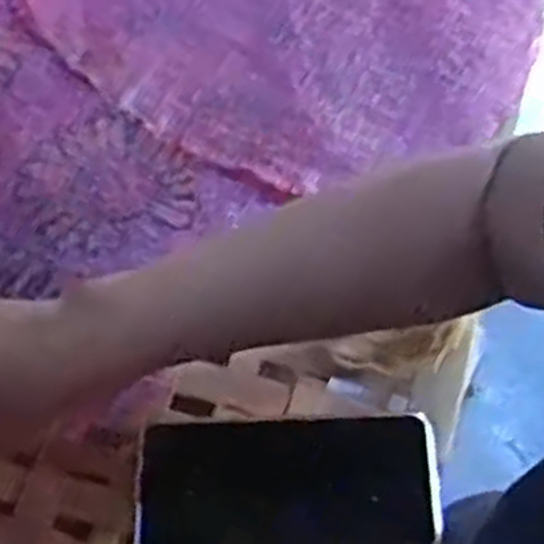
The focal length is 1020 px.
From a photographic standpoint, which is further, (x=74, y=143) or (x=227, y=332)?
(x=74, y=143)

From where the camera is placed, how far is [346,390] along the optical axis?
57.3 cm

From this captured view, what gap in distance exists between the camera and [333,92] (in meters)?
0.65

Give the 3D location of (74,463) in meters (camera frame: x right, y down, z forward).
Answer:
(-0.106, 0.103, 0.549)

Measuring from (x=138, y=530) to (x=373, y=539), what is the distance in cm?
12.1

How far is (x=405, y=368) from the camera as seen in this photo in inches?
22.67

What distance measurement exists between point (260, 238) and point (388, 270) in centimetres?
6.4

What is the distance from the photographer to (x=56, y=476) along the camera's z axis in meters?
0.55

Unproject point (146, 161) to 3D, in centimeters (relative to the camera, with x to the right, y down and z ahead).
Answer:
(-7.5, -6.6, 61.5)

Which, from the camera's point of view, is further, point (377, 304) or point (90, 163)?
point (90, 163)

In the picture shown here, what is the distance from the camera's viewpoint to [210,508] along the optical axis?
20.98 inches

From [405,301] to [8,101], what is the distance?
298 millimetres

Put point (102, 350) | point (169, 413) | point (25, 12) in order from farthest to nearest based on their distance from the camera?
point (25, 12) → point (169, 413) → point (102, 350)

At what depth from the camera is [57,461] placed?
549 mm

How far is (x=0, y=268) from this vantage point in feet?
1.92

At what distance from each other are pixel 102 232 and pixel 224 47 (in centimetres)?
15.8

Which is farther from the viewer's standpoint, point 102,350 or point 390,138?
point 390,138

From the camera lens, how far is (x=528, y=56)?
655mm

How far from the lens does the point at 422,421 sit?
1.788 ft

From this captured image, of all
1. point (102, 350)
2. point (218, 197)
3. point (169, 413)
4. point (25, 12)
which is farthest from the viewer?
point (25, 12)

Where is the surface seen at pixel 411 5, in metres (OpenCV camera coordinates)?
(0.093, -0.177, 0.682)

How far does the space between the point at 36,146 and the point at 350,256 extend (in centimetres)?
23.4

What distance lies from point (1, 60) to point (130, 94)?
0.294 ft
